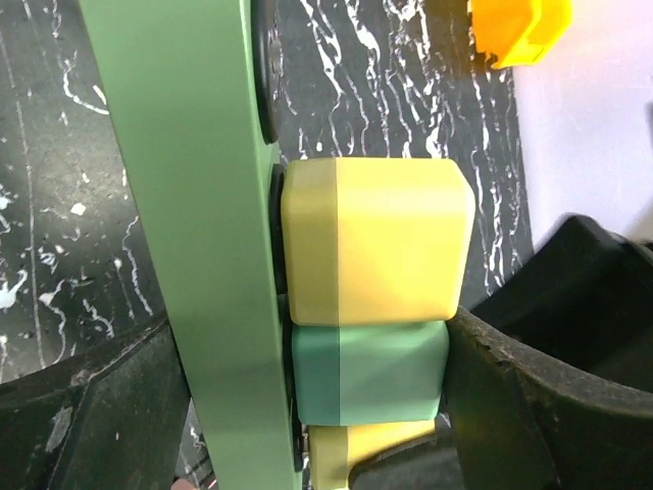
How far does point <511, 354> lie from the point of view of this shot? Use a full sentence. In camera coordinates, point <511, 354> has a depth of 9.1 centimeters.
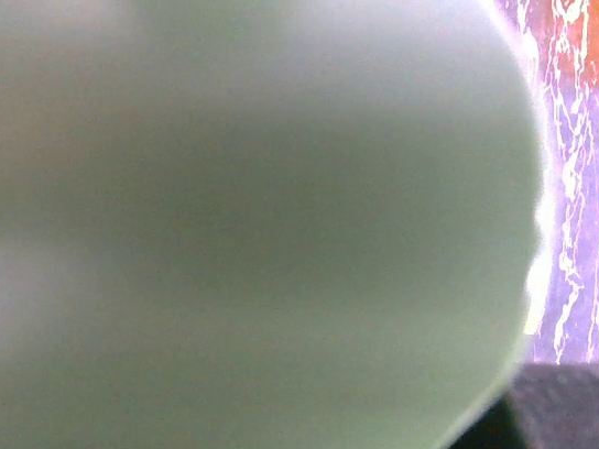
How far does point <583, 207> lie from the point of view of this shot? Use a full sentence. In camera coordinates, point <583, 207> has a depth of 47.5 centimeters.
